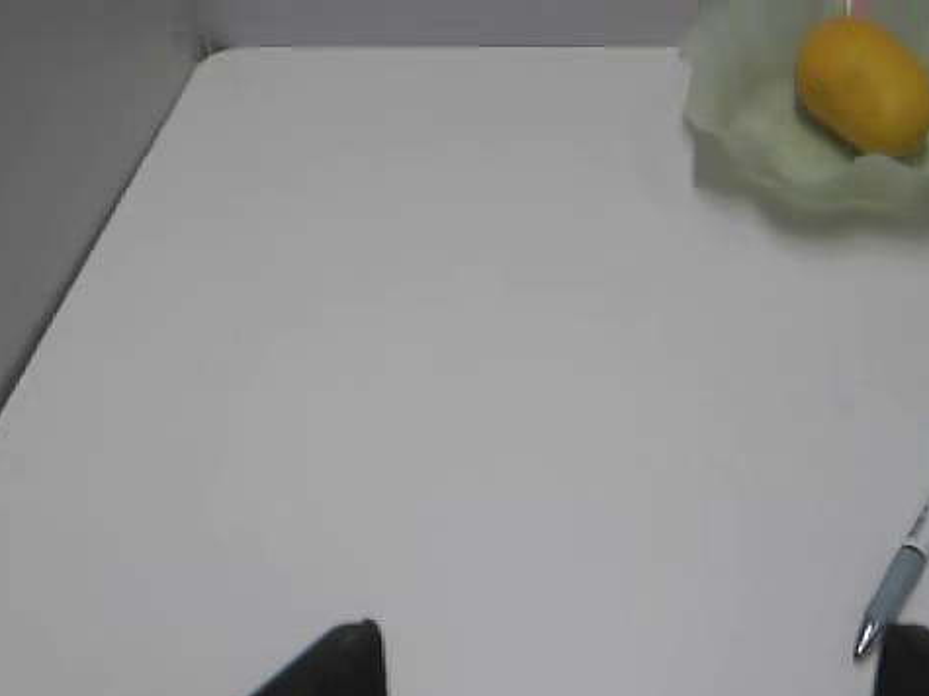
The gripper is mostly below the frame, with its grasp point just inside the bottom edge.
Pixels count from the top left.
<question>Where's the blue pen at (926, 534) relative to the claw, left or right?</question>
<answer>Right.</answer>
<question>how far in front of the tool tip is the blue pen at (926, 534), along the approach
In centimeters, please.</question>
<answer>26.8 cm.</answer>
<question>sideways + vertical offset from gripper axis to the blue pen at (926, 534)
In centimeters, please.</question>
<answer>Right by 13.3 cm; down by 11.4 cm.</answer>
